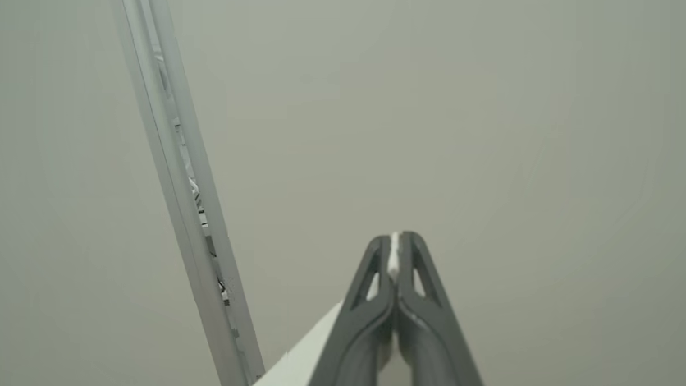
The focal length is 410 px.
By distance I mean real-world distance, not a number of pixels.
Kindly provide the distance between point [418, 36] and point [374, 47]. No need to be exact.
5cm
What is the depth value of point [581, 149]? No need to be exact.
46cm
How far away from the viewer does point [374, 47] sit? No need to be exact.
50cm
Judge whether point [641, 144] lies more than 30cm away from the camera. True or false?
True
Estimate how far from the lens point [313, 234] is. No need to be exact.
55cm
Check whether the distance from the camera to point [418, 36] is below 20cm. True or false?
False
